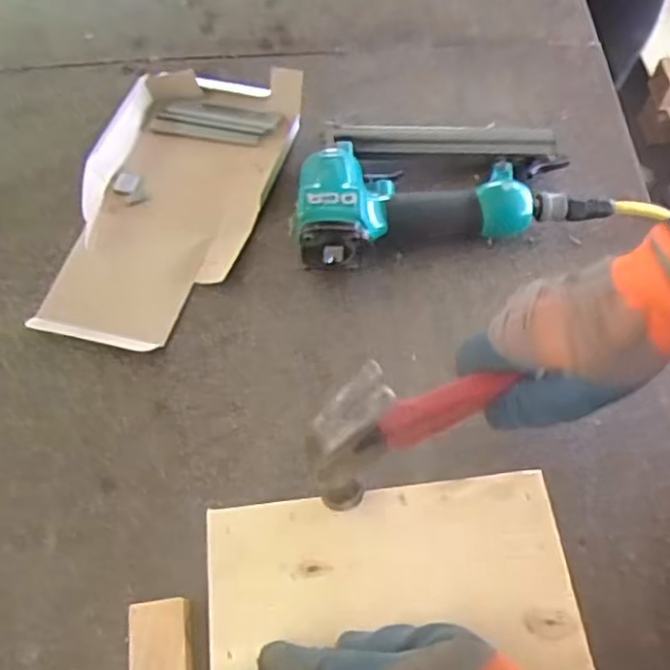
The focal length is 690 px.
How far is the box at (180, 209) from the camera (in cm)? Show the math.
Edges: (272, 67), (139, 351)
Real size ≈ 28.2 cm
Apparent size = √((272 − 139)² + (351 − 67)²) = 314 px
Distance = focal length × real size / apparent size = 690 × 28.2 / 314 = 62.0 cm
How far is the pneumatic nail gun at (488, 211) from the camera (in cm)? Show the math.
Edges: (302, 261), (610, 203)
Real size ≈ 27.2 cm
Apparent size = √((610 − 302)² + (261 − 203)²) = 313 px
Distance = focal length × real size / apparent size = 690 × 27.2 / 313 = 60.0 cm
